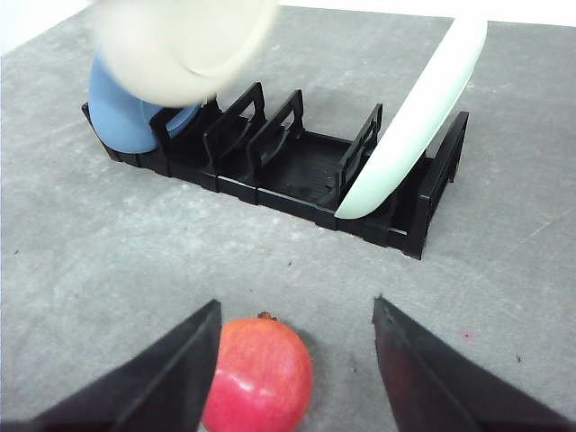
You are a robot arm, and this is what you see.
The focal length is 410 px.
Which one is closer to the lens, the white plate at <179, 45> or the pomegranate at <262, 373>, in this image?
The pomegranate
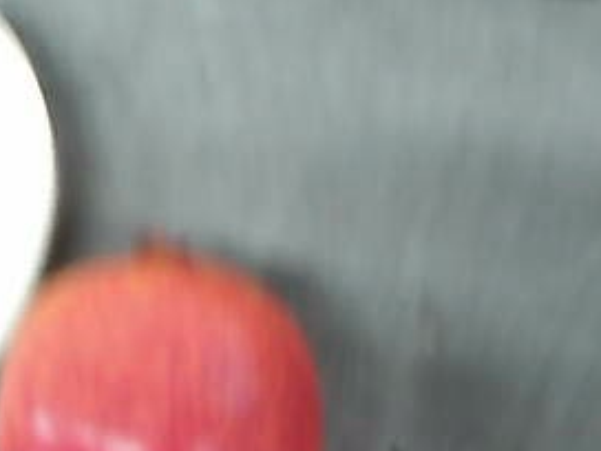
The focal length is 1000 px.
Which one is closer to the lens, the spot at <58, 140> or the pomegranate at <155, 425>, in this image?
The pomegranate at <155, 425>
